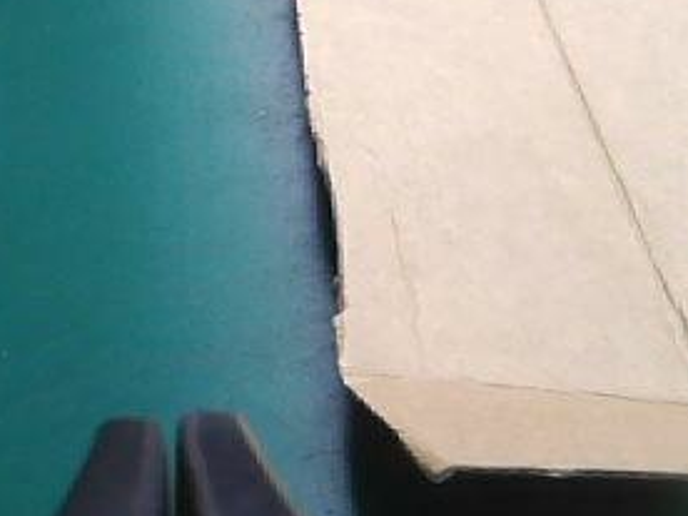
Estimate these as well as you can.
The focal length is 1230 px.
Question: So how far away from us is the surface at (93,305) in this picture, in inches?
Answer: 15.3

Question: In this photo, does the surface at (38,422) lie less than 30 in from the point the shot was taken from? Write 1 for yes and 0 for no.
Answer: 1

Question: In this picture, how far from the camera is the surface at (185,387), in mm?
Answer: 364

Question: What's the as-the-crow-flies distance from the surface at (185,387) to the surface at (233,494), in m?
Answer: 0.267

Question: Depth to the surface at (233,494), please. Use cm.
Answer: 9.9

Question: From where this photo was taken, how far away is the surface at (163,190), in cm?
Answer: 43.1

